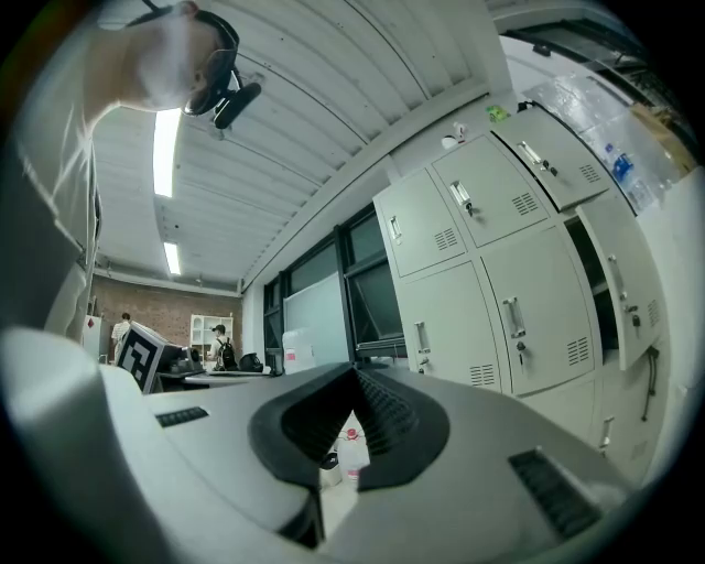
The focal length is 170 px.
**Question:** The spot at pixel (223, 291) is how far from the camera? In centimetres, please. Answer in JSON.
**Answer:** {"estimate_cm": 346.3}

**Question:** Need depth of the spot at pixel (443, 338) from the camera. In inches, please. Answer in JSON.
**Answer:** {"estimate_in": 18.6}

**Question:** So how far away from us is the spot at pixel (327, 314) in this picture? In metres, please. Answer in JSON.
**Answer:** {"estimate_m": 2.012}

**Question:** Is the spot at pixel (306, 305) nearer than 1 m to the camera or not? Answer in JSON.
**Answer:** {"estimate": false}

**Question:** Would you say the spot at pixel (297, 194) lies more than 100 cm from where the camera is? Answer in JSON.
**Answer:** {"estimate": true}

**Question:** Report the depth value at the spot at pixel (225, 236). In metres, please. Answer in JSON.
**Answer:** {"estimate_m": 2.165}

